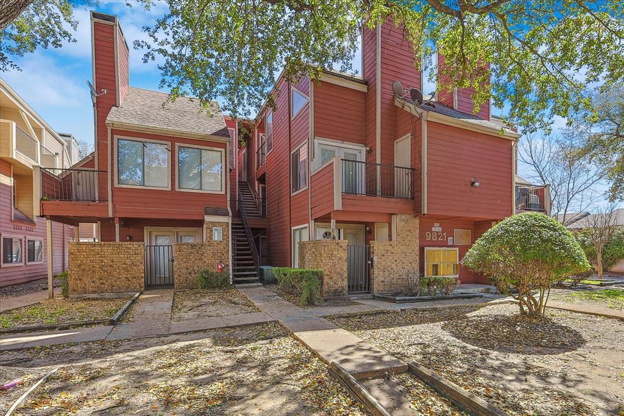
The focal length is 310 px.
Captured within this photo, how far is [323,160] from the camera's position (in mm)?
11383

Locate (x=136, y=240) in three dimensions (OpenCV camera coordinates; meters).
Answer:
(-7.35, 1.37, 13.12)

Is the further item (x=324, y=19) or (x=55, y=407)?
(x=324, y=19)

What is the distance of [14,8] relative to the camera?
3416 millimetres

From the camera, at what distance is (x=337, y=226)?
11742 mm

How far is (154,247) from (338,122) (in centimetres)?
863

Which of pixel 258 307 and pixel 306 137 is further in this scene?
pixel 306 137

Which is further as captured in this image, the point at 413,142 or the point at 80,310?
the point at 413,142

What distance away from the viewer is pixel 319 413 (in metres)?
3.04

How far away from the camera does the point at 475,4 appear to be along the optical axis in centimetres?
703

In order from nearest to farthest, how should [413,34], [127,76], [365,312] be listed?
[365,312]
[413,34]
[127,76]

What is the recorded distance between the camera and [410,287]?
32.3 feet

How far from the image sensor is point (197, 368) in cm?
413

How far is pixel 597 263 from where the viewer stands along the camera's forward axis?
17.7 m

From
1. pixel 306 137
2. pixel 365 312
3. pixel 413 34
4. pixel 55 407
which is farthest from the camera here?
pixel 306 137

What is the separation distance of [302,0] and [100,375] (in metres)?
8.32

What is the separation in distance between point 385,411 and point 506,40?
33.2ft

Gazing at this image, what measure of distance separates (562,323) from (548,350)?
213cm

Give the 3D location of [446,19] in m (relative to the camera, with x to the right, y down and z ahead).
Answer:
(3.76, -5.25, 8.72)

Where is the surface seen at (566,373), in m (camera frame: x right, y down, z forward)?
(3.18, 2.06, 3.91)

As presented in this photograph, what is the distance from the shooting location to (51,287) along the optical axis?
9.95m

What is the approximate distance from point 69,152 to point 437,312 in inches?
1059

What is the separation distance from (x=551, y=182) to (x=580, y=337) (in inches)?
925
